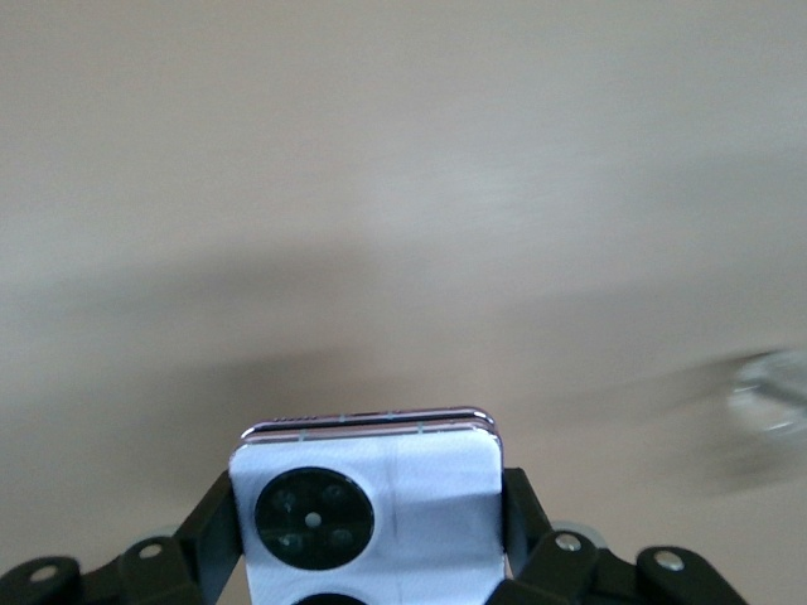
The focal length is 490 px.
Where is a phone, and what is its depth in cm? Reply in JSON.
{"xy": [368, 509], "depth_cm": 12.5}
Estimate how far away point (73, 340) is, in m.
0.304
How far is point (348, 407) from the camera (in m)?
0.321
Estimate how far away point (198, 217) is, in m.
0.298
